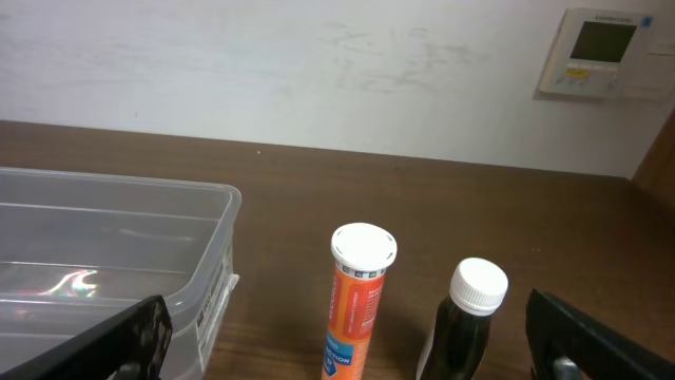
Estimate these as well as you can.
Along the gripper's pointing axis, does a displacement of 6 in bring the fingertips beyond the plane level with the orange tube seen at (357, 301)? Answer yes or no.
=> Yes.
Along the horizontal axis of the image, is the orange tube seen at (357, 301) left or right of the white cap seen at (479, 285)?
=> left
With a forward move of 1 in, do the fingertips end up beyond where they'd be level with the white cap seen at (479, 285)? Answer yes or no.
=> No.
